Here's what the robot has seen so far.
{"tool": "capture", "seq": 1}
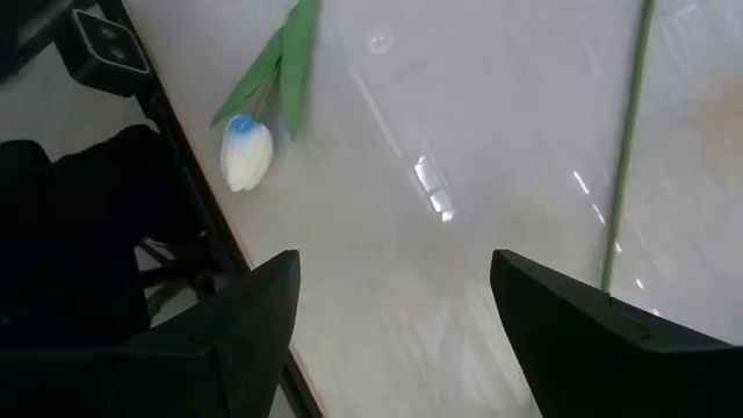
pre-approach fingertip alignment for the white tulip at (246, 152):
9 cm left and 0 cm up
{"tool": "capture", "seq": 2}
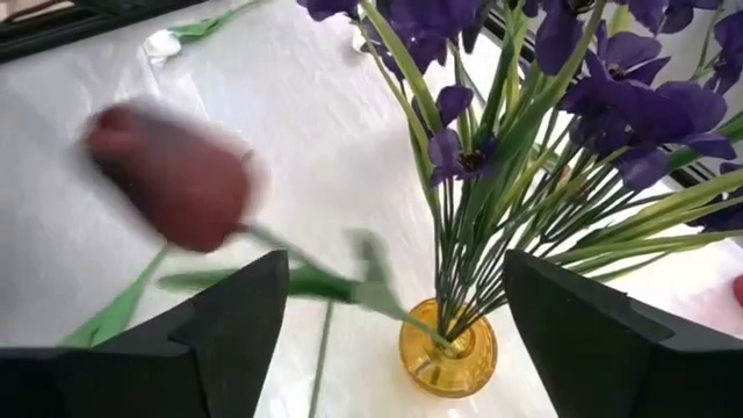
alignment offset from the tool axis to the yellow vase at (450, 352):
5 cm right and 14 cm down
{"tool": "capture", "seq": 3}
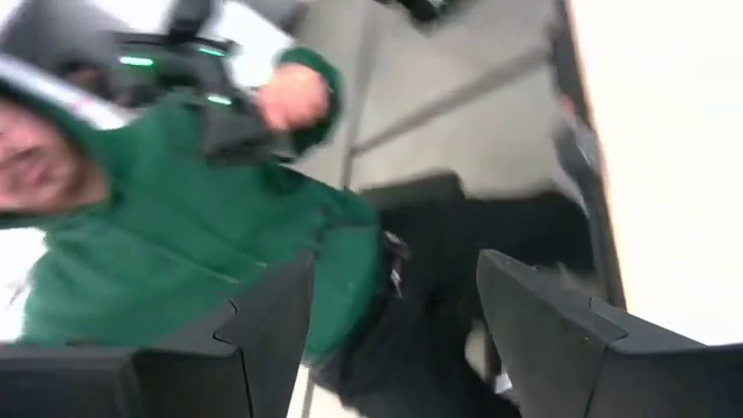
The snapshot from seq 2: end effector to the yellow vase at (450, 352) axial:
12 cm
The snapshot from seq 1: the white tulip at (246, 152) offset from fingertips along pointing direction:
15 cm
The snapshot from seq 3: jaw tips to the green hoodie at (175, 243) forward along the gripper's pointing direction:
28 cm
